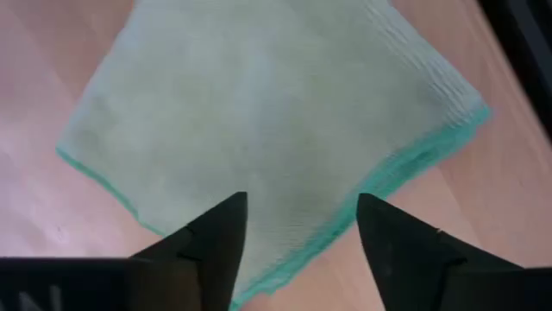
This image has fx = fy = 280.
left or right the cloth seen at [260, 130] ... Left.
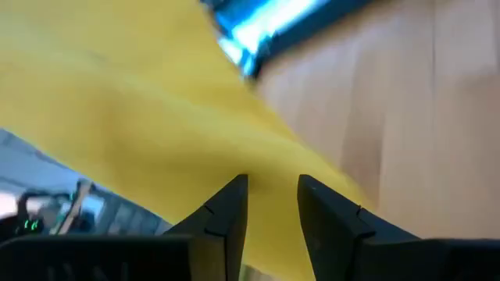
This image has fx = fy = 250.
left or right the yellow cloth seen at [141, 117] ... Left.
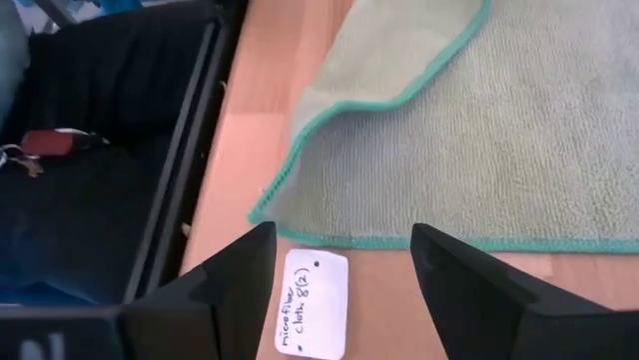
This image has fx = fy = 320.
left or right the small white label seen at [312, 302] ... Left.
